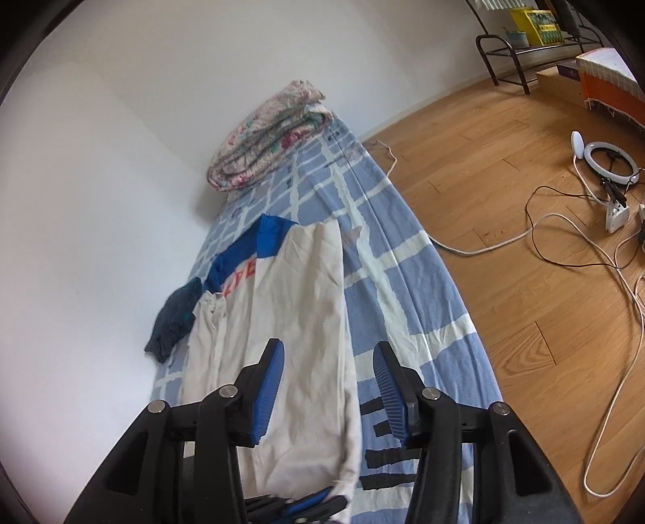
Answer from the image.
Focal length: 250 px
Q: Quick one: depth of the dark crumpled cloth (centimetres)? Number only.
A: 68.5
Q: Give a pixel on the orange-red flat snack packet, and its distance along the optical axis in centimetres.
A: Can't see any orange-red flat snack packet
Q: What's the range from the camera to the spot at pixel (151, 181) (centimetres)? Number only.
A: 119.0
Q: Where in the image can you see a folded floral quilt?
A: (269, 136)
